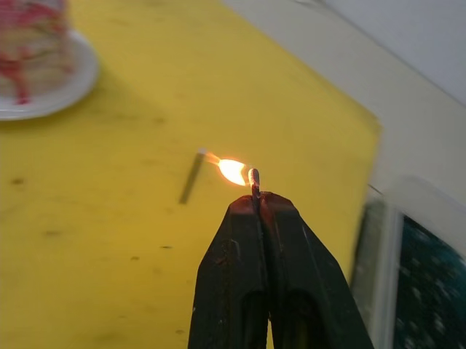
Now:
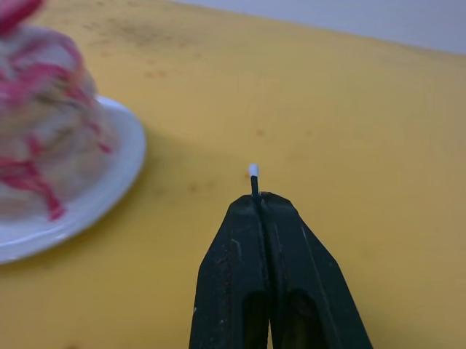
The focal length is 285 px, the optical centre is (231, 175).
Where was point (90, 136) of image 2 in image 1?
[59, 58]
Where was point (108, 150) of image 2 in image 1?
[68, 72]
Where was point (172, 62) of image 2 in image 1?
[136, 17]
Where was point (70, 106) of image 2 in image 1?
[53, 36]
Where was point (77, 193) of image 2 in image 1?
[40, 92]
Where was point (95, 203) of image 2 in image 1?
[51, 103]
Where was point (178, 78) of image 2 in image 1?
[137, 32]
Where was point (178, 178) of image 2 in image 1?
[112, 106]
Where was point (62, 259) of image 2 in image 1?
[19, 131]
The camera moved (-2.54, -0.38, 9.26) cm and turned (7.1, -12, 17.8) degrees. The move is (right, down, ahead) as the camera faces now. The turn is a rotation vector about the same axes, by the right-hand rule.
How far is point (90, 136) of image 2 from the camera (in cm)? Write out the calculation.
In image 1: (59, 58)
Lens distortion: small
Corrected for the turn = (59, 58) rotated by (-7.1, 12, -17.8) degrees = (117, 148)
Disparity in x = 117 - 90 = 27 px
Pixels from centre = 117 - 231 = -114 px
Depth = (focal length · move right - pixels from centre · move ahead) / disparity = (285 · (-2.54) - (-114) · 9.26) / 27 = (-723.9 - (-1055.64)) / 27 = 331.74 / 27 = 12.3 cm
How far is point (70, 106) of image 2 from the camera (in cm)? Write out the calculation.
In image 1: (53, 36)
Lens distortion: small
Corrected for the turn = (53, 36) rotated by (-7.1, 12, -17.8) degrees = (108, 132)
Disparity in x = 108 - 70 = 38 px
Pixels from centre = 108 - 231 = -123 px
Depth = (focal length · move right - pixels from centre · move ahead) / disparity = (285 · (-2.54) - (-123) · 9.26) / 38 = (-723.9 - (-1138.98)) / 38 = 415.08 / 38 = 10.9 cm
